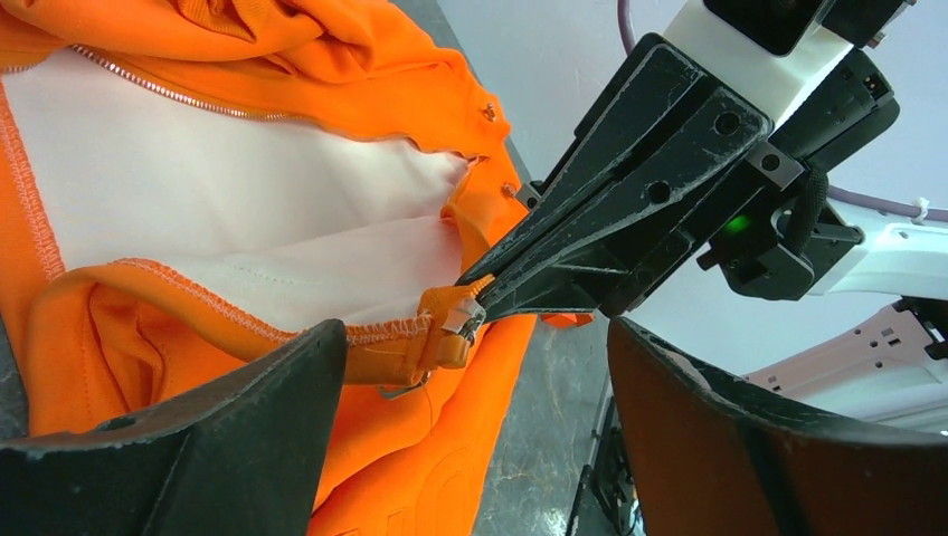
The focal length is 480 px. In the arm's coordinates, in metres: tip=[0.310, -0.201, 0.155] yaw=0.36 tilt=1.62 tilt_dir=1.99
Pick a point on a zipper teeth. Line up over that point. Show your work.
Zipper teeth: pixel (179, 97)
Going straight down, the gripper lands at: (475, 329)
Error right in the image ≈ -0.101 m
Error up in the image ≈ 0.173 m
Image right, in the arm's axes = (cos(yaw), sin(yaw)) = (cos(0.36), sin(0.36)) = (0.936, 0.352)
Image up, in the arm's axes = (-sin(yaw), cos(yaw)) = (-0.352, 0.936)
Move = error right × image right + error up × image up = -0.101 × (0.936, 0.352) + 0.173 × (-0.352, 0.936) = (-0.155, 0.126) m
New position = tip + move = (0.310, -0.201) + (-0.155, 0.126) = (0.155, -0.075) m
Distance to move = √((-0.155)² + 0.126²) = 0.200 m
Lined up already (within 0.02 m)? 0.200 ≥ 0.02, so no
